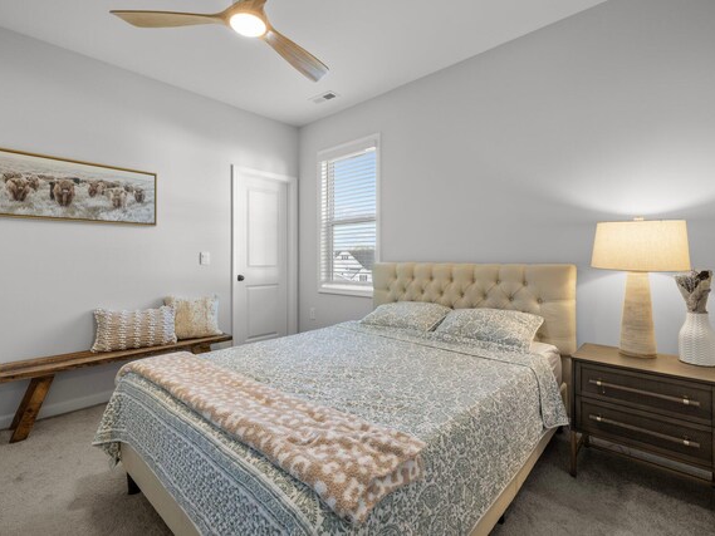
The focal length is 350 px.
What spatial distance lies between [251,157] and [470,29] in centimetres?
243

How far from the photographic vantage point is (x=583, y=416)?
1.89 m

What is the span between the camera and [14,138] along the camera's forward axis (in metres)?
2.50

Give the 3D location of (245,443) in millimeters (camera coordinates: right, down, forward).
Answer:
(-337, 529, 1065)

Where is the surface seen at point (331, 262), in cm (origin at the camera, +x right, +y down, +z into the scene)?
(-30, -6, 407)

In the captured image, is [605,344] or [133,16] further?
[605,344]

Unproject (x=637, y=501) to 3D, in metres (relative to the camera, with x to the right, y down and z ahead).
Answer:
(1.35, 1.13, 1.71)

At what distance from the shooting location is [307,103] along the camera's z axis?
11.9ft

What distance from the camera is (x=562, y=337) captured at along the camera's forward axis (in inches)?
89.8

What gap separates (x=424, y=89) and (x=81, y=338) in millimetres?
3519

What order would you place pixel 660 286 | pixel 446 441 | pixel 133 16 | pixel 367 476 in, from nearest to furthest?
pixel 367 476 < pixel 446 441 < pixel 133 16 < pixel 660 286

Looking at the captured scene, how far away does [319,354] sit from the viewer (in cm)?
207

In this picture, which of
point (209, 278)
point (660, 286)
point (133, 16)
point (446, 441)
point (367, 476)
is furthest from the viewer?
point (209, 278)

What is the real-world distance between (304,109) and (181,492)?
3562 mm

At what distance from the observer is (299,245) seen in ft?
14.3

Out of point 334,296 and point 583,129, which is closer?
point 583,129

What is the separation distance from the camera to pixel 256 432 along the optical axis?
3.46 feet

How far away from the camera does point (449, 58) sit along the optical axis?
284 centimetres

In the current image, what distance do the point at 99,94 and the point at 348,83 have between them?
2053 mm

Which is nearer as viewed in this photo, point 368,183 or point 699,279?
point 699,279

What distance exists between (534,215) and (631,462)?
1.60 metres

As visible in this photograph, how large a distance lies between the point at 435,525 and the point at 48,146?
3.43 meters

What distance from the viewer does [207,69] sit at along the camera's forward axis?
9.79ft
